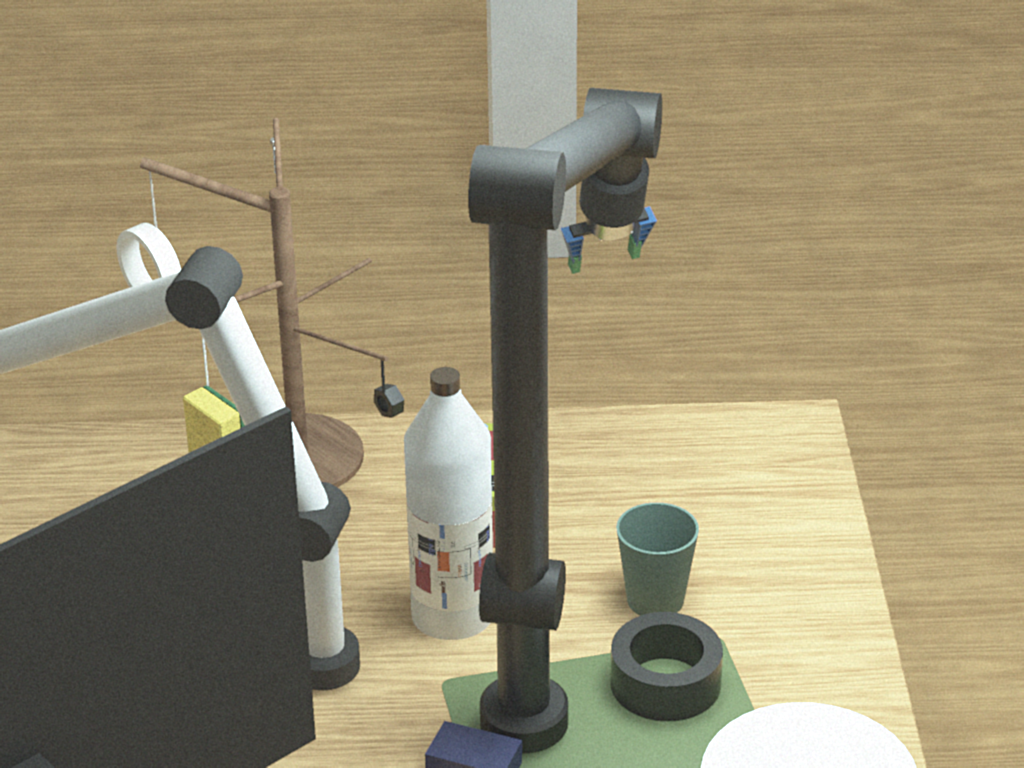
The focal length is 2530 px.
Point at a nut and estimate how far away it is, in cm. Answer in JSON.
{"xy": [389, 401], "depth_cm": 272.2}
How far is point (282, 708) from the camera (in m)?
2.327
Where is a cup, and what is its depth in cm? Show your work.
Location: (656, 555)
Endpoints: (655, 502), (664, 611)
Size in the image = √((664 − 655)² + (611 − 502)²) = 109 px
Real size ≈ 11.7 cm
Distance from the camera = focal length × real size ÷ size in the image = 2530 × 11.7 ÷ 109 = 271.6 cm
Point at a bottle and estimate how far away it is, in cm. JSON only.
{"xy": [447, 510], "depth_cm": 257.1}
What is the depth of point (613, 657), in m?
2.571
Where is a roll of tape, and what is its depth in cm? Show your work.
Location: (666, 688)
Endpoints: (610, 667), (721, 667)
Size in the image = 721 − 610 = 111 px
Real size ≈ 11.2 cm
Distance from the camera = focal length × real size ÷ size in the image = 2530 × 11.2 ÷ 111 = 255.3 cm
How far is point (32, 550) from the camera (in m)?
2.030
